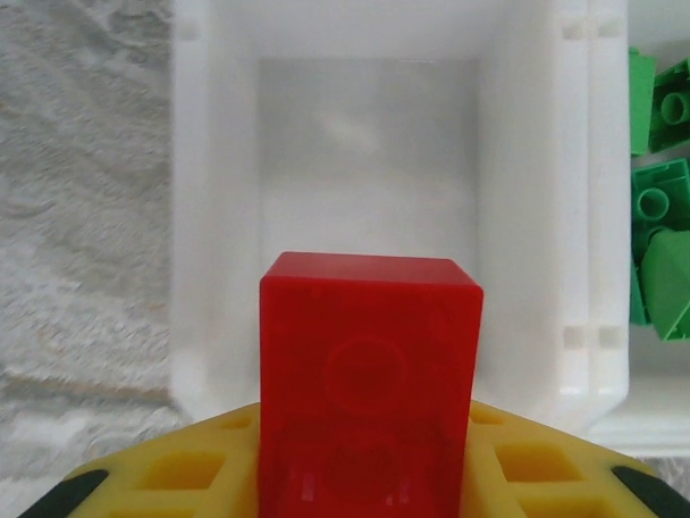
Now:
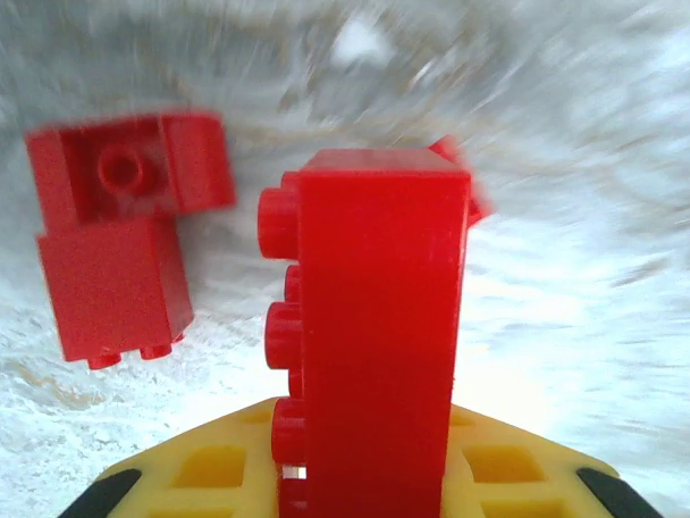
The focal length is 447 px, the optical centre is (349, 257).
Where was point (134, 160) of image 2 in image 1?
out of view
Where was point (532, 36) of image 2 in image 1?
[682, 465]
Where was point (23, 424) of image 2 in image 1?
out of view
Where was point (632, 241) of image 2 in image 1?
out of view
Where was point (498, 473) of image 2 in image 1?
on the gripper
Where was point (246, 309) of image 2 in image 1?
out of view
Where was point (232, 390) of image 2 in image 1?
out of view
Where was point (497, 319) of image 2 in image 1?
out of view
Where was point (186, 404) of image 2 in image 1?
out of view
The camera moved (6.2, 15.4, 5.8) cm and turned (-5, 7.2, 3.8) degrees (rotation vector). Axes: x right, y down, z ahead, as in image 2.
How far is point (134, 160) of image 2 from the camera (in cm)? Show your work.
Match in image 1: out of view, so can't triangulate
Depth ≈ 13.7 cm
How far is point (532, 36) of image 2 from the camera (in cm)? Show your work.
Match in image 1: (682, 465)
Lens distortion: small
Without the rotation = (682, 465) rotated by (5, -7.2, -3.8) degrees = (603, 387)
Shift in y = 387 − 36 = 351 px
Pixels from centre = 387 − 257 = 130 px
Depth = (focal length × move down − pixels from centre × move ahead) / shift = (447 × 15.4 − 130 × 5.8) / 351 = (6883.8 − 754) / 351 = 6129.8 / 351 = 17.5 cm
